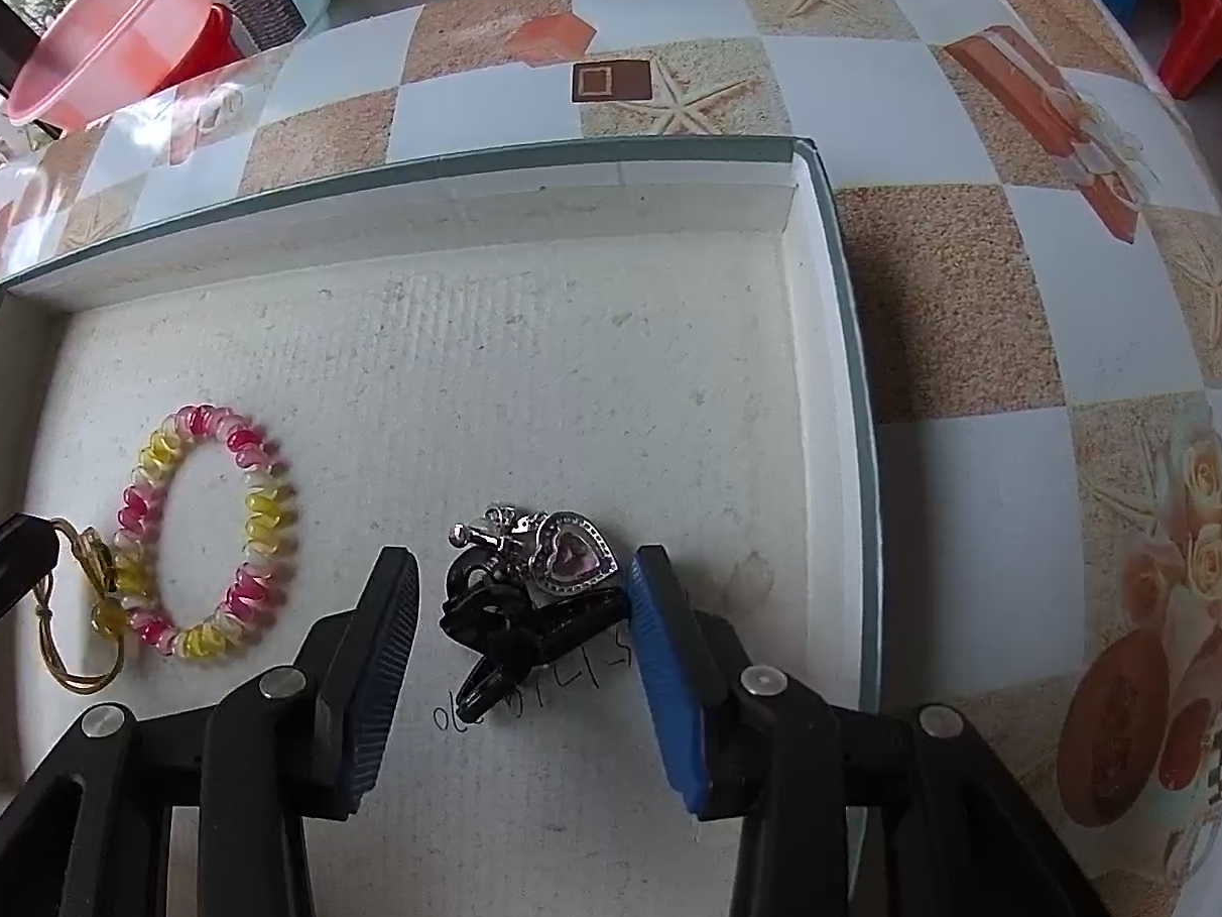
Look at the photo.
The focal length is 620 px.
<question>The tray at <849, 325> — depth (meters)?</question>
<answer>Close to 0.105 m.</answer>
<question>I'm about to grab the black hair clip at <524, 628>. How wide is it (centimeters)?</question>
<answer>The black hair clip at <524, 628>: about 3.9 cm.</answer>
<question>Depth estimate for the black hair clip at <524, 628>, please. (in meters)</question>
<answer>Depth: 0.119 m.</answer>
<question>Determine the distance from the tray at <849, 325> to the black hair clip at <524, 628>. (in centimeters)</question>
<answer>roughly 8.7 cm</answer>
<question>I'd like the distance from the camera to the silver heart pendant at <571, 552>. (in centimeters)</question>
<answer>Its depth is about 13.1 cm.</answer>
